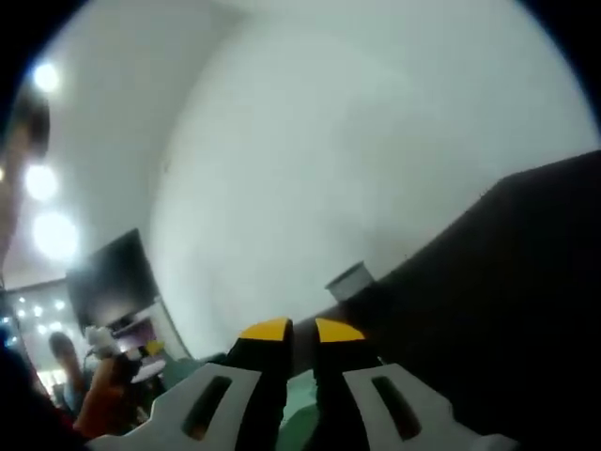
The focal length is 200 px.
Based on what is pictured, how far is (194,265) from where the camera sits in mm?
1278

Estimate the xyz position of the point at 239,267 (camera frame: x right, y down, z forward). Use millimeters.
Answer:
(-307, 201, 958)

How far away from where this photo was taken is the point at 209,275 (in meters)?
1.162

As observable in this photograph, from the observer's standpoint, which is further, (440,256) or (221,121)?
(221,121)

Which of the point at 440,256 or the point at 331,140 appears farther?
the point at 331,140

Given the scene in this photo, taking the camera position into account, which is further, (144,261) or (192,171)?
(192,171)

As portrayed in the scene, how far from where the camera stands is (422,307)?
0.682ft

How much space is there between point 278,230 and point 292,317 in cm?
38.6

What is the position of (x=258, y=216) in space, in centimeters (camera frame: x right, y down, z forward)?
(-17.8, -4.6, 82.8)

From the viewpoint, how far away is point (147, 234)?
204.1 cm

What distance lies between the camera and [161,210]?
1.581 m

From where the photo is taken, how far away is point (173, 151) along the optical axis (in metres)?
1.323

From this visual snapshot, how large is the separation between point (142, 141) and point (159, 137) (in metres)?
0.167

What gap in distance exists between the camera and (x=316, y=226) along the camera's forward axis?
2.224 ft

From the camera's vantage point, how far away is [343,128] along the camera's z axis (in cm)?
56.9

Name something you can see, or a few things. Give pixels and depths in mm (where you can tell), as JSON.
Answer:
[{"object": "green dustpan handle", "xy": [299, 406]}, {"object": "cup", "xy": [349, 279], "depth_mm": 325}]

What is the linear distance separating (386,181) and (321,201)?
0.224 m

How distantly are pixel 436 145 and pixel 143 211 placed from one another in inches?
100.25
